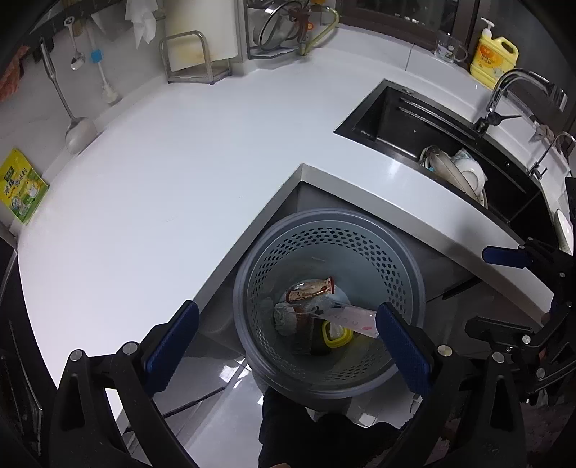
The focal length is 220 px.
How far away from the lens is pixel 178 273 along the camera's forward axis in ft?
0.686

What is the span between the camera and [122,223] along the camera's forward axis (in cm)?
23.9

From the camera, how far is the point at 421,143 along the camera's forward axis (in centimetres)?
55.3

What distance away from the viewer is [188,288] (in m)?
0.202

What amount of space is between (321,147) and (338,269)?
0.271 meters

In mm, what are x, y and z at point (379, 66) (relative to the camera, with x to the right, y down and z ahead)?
(302, -572, 507)

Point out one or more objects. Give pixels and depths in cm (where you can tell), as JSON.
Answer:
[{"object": "black sink", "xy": [414, 119], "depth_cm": 50.9}, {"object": "grey perforated wastebasket", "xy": [396, 259], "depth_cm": 31.3}, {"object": "red-brown snack wrapper", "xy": [311, 290], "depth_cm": 51.4}, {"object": "white countertop", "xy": [162, 180], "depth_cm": 27.4}, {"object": "pink-and-white packet", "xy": [351, 319], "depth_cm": 37.0}, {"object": "green-yellow packet", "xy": [23, 187]}]

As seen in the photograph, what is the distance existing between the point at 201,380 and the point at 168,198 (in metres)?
0.909

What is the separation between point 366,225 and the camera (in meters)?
0.321

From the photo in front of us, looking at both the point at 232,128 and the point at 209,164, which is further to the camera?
the point at 232,128

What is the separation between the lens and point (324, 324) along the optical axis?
0.440 m

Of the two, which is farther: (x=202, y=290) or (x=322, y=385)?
(x=322, y=385)

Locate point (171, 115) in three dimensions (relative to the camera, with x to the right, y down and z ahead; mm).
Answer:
(-253, -273, 374)

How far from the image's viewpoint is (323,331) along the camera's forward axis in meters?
0.433

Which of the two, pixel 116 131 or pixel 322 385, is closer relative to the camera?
pixel 322 385

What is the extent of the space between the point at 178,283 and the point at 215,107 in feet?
1.183

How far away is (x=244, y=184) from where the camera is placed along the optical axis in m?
0.267

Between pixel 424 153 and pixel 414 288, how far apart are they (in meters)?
0.435
